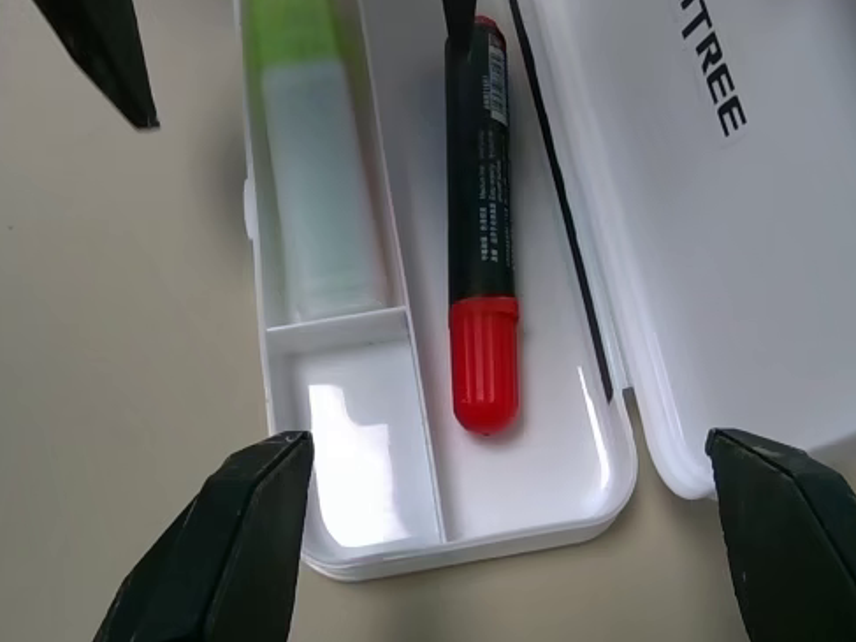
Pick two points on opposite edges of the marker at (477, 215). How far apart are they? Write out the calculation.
True span ~ 1.6 cm
Opposite edges: (449, 215), (510, 215)
Apparent span = 510 - 449 = 61 px
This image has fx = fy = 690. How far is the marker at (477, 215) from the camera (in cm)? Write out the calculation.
Depth = focal length * true span / apparent span = 690 * 1.6 / 61 = 18.1 cm
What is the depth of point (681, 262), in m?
0.154
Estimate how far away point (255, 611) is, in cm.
9.1
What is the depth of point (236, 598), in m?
0.084
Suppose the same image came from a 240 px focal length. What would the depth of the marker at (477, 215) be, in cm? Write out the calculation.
Depth = focal length * true span / apparent span = 240 * 1.6 / 61 = 6.3 cm
